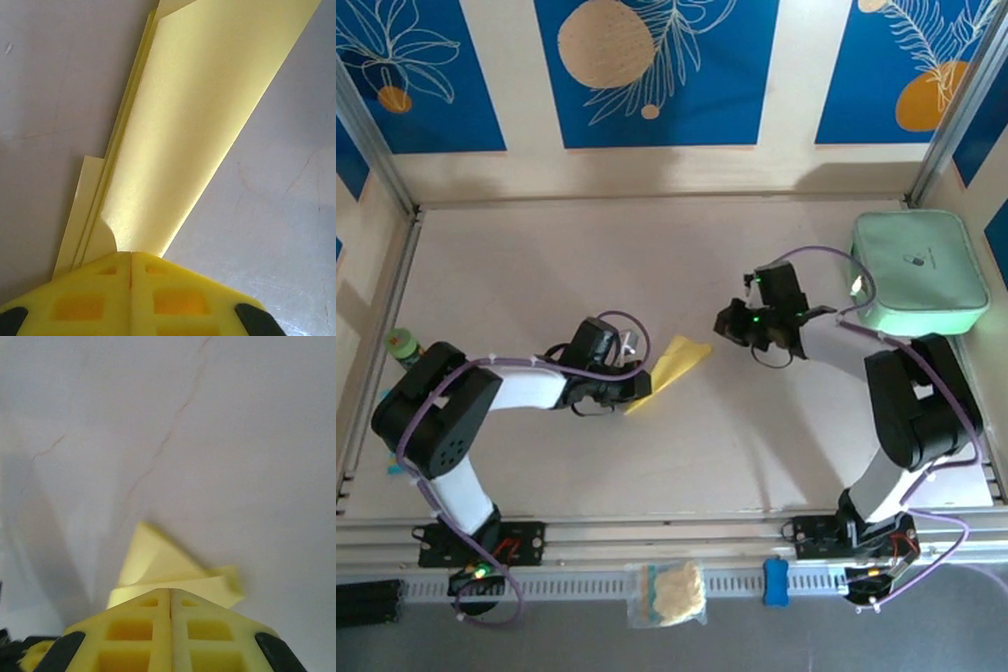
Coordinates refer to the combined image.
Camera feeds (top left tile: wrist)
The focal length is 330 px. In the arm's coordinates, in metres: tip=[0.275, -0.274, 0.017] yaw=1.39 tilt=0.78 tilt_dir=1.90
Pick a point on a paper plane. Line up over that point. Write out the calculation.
Paper plane: pixel (193, 131)
Where the gripper would land: (121, 265)
Gap right in the picture ≈ 0.030 m
Gap up in the picture ≈ 0.038 m
Picture right, in the arm's axes = (cos(yaw), sin(yaw)) = (cos(1.39), sin(1.39)) = (0.180, 0.984)
Picture up, in the arm's axes = (-sin(yaw), cos(yaw)) = (-0.984, 0.180)
Move = gap right × picture right + gap up × picture up = 0.030 × (0.180, 0.984) + 0.038 × (-0.984, 0.180) = (-0.032, 0.036) m
New position = tip + move = (0.275, -0.274) + (-0.032, 0.036) = (0.243, -0.238) m
Length of the move = √((-0.032)² + 0.036²) = 0.048 m
Lined up before the move (within 0.02 m)? 0.048 ≥ 0.02, so no
